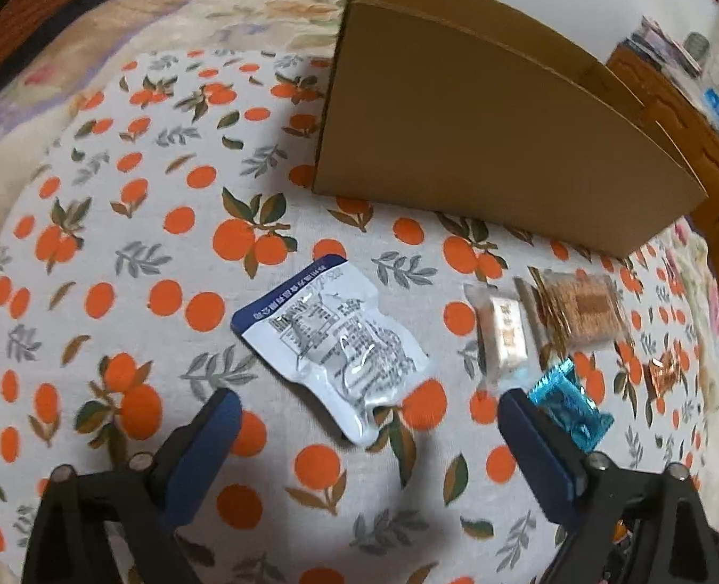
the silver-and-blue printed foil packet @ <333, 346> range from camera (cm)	14
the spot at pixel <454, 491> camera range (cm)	14
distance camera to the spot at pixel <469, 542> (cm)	12
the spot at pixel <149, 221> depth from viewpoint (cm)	16
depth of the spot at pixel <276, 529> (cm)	11
